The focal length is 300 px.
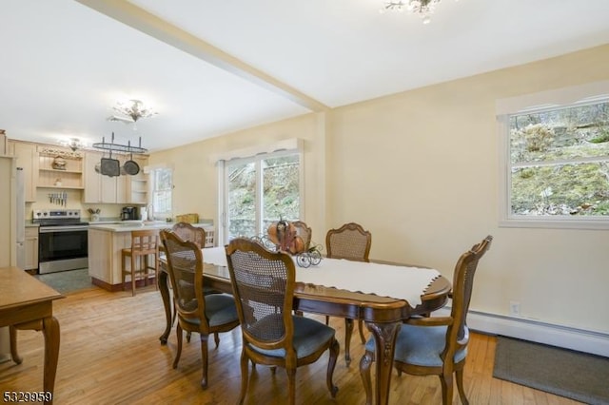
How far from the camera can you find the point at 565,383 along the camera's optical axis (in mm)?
2072

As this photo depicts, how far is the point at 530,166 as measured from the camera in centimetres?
277

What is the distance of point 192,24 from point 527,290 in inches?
139

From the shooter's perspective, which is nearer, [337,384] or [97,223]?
[337,384]

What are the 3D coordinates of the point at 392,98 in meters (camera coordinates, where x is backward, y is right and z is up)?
(-3.45, 1.01, 1.19)

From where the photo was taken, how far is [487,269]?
2910 millimetres

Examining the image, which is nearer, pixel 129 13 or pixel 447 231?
pixel 129 13

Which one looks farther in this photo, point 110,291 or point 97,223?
point 97,223

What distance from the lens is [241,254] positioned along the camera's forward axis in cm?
166

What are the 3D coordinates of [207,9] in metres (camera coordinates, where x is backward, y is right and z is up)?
(-1.98, -0.64, 1.27)

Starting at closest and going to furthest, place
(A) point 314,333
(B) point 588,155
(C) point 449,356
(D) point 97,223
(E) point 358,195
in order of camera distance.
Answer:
1. (C) point 449,356
2. (A) point 314,333
3. (B) point 588,155
4. (E) point 358,195
5. (D) point 97,223

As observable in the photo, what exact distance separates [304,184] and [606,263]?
3.09m

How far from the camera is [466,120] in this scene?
9.82 ft

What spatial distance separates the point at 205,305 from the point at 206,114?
284cm

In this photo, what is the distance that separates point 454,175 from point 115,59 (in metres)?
3.33

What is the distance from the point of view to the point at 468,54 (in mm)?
2580

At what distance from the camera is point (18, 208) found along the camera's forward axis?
2664mm

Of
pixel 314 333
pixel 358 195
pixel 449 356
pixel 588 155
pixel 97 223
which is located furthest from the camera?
pixel 97 223

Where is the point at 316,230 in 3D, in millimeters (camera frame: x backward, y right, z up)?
(-3963, 156, -369)

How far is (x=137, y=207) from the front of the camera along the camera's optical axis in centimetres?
701

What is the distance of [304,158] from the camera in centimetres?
416

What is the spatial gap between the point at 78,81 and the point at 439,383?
162 inches

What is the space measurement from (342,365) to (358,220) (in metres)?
1.77
